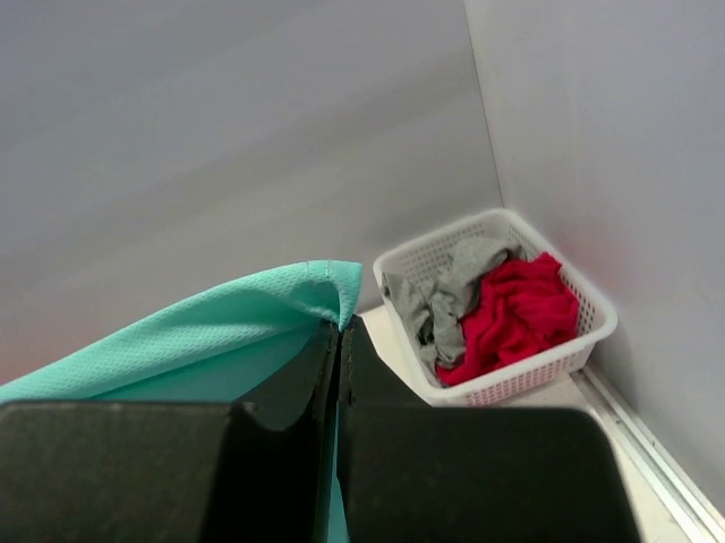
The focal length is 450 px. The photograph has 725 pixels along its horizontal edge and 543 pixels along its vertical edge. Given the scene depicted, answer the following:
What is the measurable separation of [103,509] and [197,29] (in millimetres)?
669

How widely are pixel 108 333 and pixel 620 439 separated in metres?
0.833

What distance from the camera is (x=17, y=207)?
0.654 m

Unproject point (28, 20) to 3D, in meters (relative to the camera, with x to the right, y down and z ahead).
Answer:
(-0.405, -0.313, 0.534)

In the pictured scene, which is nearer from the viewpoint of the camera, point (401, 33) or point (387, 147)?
point (401, 33)

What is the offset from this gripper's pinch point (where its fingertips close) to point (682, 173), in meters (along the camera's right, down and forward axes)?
(0.262, -0.100, 0.201)

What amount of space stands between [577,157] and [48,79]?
26.24 inches

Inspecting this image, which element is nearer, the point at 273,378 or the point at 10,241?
the point at 273,378

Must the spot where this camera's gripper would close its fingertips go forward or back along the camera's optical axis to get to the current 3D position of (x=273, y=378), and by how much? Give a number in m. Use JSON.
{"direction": "back", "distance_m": 0.058}

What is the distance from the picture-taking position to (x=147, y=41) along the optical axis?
567 mm

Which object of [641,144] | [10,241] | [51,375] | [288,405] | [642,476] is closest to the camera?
[288,405]

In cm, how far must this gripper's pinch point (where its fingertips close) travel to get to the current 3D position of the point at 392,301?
55.0

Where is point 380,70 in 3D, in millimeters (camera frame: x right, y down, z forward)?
(25, -301, 639)

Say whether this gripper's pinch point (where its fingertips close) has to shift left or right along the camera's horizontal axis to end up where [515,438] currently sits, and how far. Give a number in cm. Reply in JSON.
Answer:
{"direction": "right", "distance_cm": 1.8}

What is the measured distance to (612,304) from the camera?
0.549 meters

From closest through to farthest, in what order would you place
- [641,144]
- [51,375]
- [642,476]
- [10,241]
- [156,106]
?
[51,375], [641,144], [642,476], [156,106], [10,241]

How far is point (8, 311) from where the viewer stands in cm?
74.5

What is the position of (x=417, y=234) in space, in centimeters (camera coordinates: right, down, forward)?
(9.9, -7.9, 80.7)

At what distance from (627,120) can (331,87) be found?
1.312ft

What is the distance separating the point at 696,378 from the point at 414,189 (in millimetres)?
474

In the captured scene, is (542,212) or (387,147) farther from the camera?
(387,147)

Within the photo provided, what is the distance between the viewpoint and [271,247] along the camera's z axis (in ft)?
2.520

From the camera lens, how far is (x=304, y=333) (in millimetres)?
149

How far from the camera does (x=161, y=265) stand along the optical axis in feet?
2.455

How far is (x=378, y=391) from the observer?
0.275ft

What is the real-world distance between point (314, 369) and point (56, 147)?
27.57 inches

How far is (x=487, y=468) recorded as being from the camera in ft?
0.102
